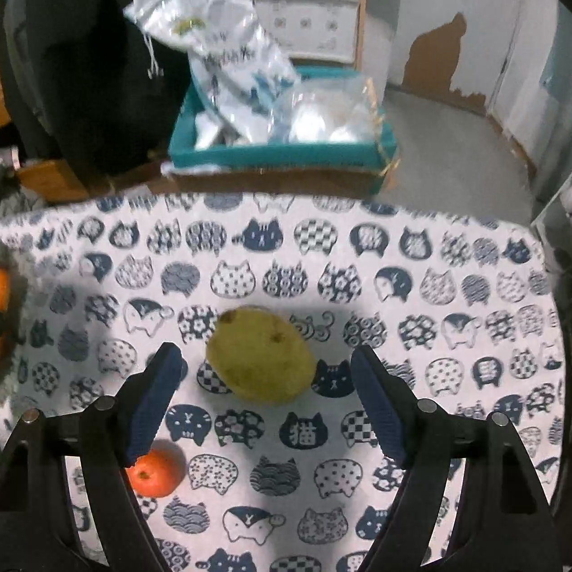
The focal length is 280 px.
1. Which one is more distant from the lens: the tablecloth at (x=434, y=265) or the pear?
The tablecloth
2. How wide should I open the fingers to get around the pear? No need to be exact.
3in
